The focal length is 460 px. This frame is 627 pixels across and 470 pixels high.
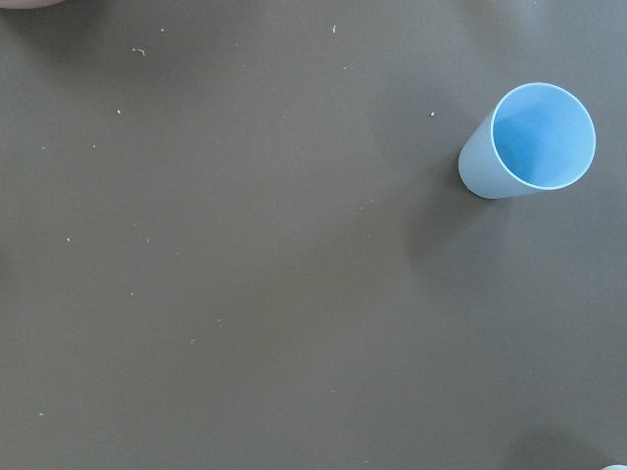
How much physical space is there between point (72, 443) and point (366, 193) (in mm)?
299

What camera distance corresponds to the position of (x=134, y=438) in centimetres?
34.5

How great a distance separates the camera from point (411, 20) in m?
0.407

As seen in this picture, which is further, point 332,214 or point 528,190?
point 332,214

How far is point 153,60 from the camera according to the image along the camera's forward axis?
382mm

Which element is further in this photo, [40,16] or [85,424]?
[40,16]

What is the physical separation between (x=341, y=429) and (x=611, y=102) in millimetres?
378

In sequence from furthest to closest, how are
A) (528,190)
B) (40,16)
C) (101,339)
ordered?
(40,16)
(101,339)
(528,190)

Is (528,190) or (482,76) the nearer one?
(528,190)

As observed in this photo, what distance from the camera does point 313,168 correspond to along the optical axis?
383 millimetres

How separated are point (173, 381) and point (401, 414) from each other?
0.594 feet

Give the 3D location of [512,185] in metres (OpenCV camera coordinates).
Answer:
(0.145, -0.038, 0.333)

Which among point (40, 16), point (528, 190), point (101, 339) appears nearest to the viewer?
point (528, 190)

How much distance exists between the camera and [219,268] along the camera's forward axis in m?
0.366

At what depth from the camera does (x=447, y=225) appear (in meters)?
0.388

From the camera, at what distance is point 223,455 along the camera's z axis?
34.9 centimetres

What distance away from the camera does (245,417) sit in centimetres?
35.4

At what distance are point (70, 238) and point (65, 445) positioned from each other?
0.512 feet

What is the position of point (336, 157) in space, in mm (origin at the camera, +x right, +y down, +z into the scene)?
(19, -68, 386)

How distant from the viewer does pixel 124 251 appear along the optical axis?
36.1 cm

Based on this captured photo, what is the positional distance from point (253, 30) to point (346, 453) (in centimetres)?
35.8

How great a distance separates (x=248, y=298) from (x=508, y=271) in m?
0.220

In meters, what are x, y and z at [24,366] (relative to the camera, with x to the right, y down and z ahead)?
(-0.219, 0.098, 0.343)
